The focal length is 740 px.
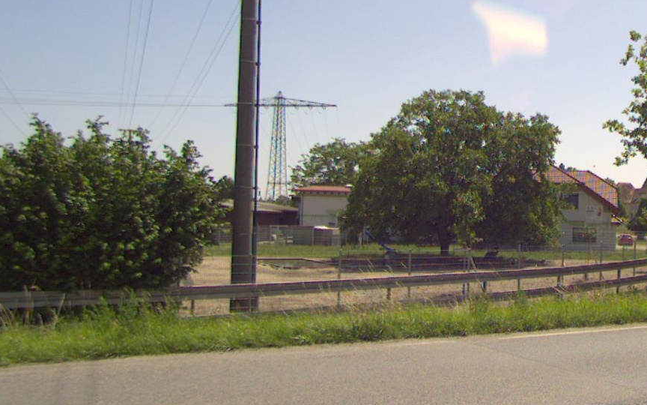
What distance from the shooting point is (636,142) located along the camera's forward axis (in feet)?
80.5

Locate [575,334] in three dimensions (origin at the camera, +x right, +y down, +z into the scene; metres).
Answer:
(3.36, 1.70, 9.43)

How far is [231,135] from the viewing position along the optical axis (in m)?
19.5

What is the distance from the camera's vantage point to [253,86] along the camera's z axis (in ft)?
64.5

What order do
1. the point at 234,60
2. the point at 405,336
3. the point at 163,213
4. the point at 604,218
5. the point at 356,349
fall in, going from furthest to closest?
the point at 604,218 → the point at 234,60 → the point at 163,213 → the point at 405,336 → the point at 356,349

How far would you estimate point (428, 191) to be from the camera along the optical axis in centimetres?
4373

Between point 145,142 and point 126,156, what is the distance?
1.01 meters

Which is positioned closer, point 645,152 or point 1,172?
point 1,172

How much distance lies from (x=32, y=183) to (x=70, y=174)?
28.7 inches

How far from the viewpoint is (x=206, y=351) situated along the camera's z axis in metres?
8.47

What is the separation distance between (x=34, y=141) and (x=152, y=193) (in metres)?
2.46

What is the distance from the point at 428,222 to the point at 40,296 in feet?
107

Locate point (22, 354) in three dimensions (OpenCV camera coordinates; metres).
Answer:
(-2.91, 1.46, 8.12)

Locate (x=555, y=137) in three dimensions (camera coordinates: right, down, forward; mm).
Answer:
(15295, -4210, 47199)

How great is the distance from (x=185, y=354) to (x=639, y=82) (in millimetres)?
20900

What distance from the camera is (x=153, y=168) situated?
1860 centimetres

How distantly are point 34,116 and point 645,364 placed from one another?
13637 millimetres

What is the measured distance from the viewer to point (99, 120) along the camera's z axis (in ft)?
61.9

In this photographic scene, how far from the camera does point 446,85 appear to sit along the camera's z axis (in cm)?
4897

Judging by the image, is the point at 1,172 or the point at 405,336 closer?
the point at 405,336

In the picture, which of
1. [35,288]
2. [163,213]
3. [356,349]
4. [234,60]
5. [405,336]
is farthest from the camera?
[234,60]

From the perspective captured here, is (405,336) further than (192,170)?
No

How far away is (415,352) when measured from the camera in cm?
838
